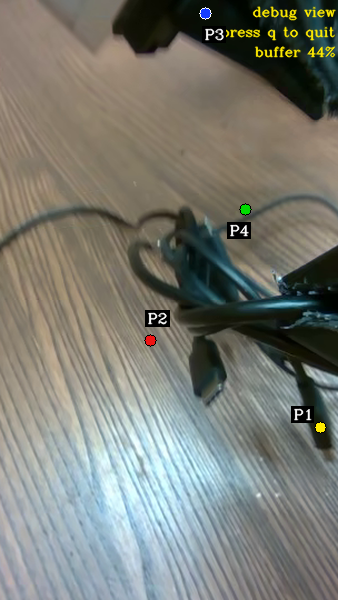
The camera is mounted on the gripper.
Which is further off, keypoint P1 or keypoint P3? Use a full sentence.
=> Of keypoint P1 and keypoint P3, the more distant from the viewpoint is keypoint P1.
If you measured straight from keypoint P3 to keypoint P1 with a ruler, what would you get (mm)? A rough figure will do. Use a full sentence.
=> Keypoint P3 and keypoint P1 are 224 mm apart.
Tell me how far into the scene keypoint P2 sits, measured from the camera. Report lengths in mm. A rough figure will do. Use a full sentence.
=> Looking through the camera, keypoint P2 is about 267 mm away.
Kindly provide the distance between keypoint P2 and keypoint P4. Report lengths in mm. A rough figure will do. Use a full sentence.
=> As the crow flies, keypoint P2 to keypoint P4 is 147 mm.
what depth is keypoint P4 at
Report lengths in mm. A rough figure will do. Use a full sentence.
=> From the lens, keypoint P4 is about 321 mm away.
